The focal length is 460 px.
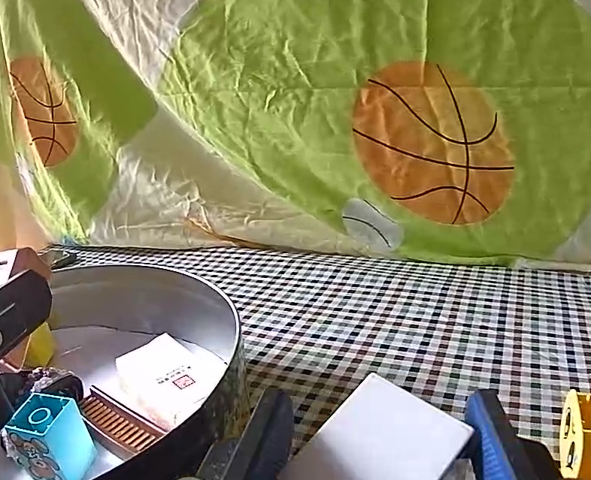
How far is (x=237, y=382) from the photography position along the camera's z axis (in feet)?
0.687

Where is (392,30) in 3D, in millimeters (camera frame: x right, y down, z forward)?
(82, -197, 393)

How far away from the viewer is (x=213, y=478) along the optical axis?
3.11 inches

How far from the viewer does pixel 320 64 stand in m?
0.427

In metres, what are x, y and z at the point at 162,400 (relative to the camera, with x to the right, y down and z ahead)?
(-0.076, 0.085, 0.237)

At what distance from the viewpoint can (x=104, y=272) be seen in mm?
351

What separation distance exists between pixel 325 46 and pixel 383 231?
0.658ft

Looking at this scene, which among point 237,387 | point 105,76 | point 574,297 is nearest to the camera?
point 237,387

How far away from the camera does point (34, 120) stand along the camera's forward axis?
0.563 meters

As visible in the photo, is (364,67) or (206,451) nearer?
(206,451)

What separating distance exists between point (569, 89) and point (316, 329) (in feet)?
1.028

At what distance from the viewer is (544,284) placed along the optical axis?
408mm

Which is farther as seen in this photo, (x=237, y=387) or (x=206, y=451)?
(x=237, y=387)

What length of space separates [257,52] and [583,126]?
1.066 ft

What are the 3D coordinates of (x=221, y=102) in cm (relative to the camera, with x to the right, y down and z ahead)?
(-8.3, -14.8, 48.2)

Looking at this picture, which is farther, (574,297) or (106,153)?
(106,153)

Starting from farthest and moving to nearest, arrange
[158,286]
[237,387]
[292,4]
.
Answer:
[292,4]
[158,286]
[237,387]

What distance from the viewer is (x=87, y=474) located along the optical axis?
0.210m

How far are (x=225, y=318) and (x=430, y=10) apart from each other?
32.1 cm

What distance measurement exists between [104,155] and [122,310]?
287mm

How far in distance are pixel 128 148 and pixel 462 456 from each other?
0.547 metres

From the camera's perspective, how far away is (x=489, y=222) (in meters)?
0.424

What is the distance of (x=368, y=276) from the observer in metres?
0.453
